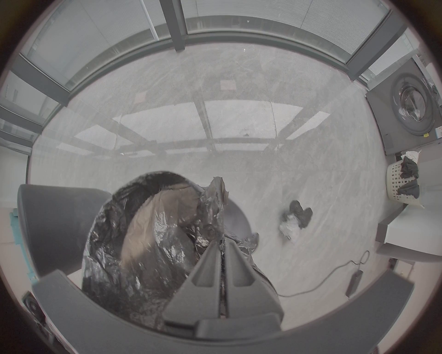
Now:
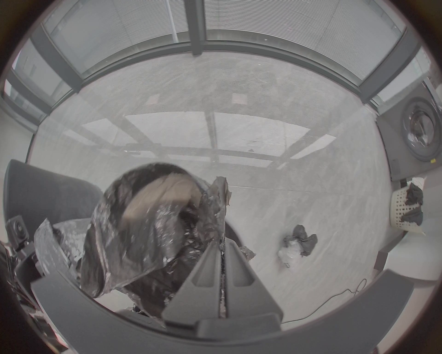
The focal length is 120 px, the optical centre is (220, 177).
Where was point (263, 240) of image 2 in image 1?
[264, 217]
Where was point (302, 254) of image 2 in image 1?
[300, 226]
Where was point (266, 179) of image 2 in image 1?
[260, 163]
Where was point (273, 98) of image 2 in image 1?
[260, 86]
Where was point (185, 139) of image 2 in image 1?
[183, 136]
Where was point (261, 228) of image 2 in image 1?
[261, 207]
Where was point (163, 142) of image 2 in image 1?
[162, 141]
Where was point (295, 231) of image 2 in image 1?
[291, 206]
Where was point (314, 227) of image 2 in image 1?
[309, 202]
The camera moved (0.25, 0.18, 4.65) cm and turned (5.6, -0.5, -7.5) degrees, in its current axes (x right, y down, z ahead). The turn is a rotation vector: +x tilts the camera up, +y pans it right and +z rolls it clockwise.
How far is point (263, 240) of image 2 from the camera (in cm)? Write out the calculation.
Match in image 1: (264, 217)
Lens distortion: too large to triangulate
Depth by eye ≈ 37.8 cm
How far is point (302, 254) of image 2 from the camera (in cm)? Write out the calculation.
Match in image 1: (300, 226)
Lens distortion: too large to triangulate
Depth by eye ≈ 28.8 cm
